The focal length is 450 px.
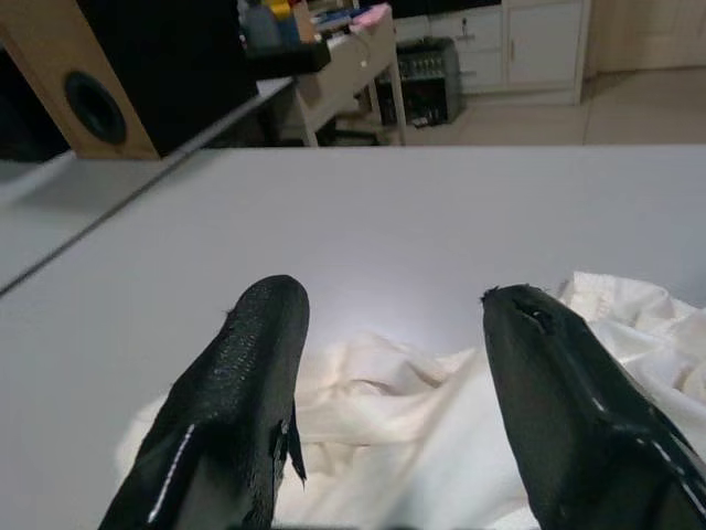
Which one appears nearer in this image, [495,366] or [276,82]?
[495,366]

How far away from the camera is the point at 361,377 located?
0.274 metres

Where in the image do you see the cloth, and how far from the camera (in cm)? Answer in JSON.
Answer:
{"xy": [420, 443], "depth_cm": 19.4}

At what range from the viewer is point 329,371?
0.282 meters

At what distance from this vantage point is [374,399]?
232mm

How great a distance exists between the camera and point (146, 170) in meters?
0.662

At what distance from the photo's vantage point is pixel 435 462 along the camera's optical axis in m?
0.180

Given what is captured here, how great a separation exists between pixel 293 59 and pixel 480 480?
2.910ft

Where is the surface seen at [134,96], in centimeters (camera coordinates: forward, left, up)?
(64.0, 31.0, 24.5)

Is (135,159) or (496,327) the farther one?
(135,159)

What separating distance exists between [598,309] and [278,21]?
908 mm

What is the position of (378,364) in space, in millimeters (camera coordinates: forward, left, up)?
(278, -16, -59)

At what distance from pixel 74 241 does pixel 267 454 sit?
0.571 metres

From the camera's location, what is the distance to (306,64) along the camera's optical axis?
2.918ft

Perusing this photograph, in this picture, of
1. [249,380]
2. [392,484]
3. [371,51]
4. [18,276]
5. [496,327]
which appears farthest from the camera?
[371,51]

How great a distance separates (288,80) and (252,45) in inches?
5.54

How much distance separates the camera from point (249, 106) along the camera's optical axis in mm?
828

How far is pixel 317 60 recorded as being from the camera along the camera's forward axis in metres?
0.886
